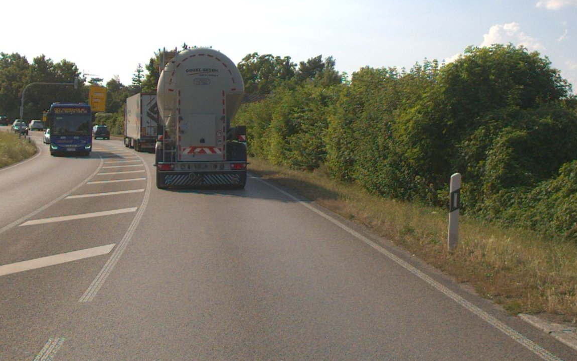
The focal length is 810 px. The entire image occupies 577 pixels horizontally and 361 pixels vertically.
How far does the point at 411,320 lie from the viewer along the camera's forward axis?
695cm

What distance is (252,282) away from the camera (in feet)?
28.4

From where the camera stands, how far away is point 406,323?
683 centimetres

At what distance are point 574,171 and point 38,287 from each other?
979 cm

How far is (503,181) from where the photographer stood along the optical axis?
1561 cm

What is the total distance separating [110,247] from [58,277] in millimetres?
2211

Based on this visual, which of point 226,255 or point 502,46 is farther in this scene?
point 502,46

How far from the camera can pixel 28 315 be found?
22.4ft

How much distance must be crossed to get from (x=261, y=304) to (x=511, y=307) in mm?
2271

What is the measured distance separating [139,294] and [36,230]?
5.53m

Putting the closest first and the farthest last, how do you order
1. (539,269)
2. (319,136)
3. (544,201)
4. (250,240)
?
(539,269) → (250,240) → (544,201) → (319,136)

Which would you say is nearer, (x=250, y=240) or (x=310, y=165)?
(x=250, y=240)

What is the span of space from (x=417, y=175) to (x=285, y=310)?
12328 millimetres

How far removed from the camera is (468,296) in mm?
8049

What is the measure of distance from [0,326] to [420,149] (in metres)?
12.6

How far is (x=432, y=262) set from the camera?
1015cm

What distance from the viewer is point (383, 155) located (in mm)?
21098

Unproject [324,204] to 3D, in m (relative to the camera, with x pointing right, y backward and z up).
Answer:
(0.78, -17.87, -0.49)

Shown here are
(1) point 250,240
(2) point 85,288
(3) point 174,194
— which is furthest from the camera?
(3) point 174,194

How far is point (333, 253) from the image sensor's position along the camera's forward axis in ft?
35.3

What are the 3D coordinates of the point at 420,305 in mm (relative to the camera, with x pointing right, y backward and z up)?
(1210, -7585, -1088)

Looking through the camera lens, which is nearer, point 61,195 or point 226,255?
point 226,255

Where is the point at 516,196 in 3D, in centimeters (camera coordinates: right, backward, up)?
(423, -1531, -27)
